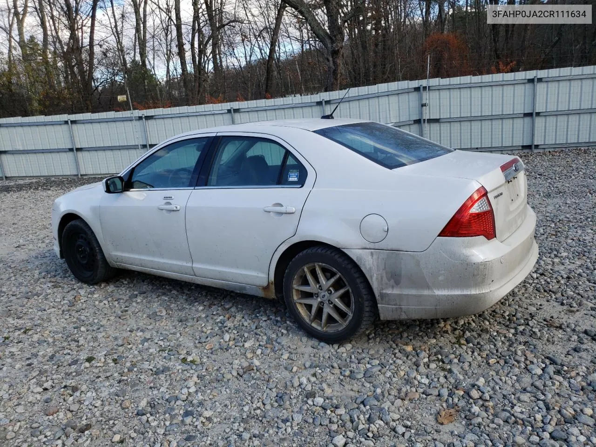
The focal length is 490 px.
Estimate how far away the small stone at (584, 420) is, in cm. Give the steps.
Edges: (576, 416), (594, 423)
True size ~ 10.1 cm
Apparent size = sqrt((594 - 576)**2 + (423 - 416)**2) = 19 px
Distance = focal length * true size / apparent size = 490 * 10.1 / 19 = 260.5 cm
